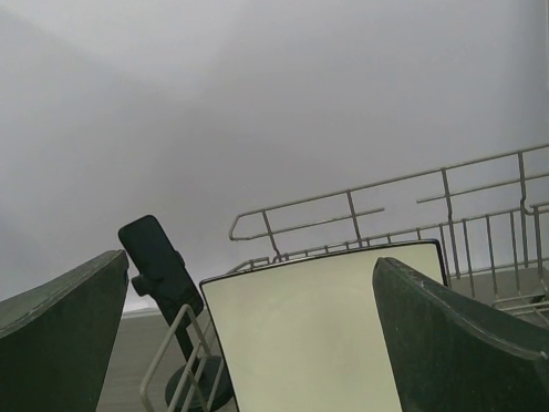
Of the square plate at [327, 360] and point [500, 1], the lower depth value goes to the square plate at [327, 360].
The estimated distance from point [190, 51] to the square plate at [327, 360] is 537 millimeters.
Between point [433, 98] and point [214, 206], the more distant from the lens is point [214, 206].
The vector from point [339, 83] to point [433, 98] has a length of 147 millimeters.
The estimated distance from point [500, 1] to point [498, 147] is 213 millimeters.
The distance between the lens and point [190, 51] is 711 millimeters.
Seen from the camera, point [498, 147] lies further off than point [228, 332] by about 294 millimeters.
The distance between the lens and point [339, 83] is 698 millimeters.
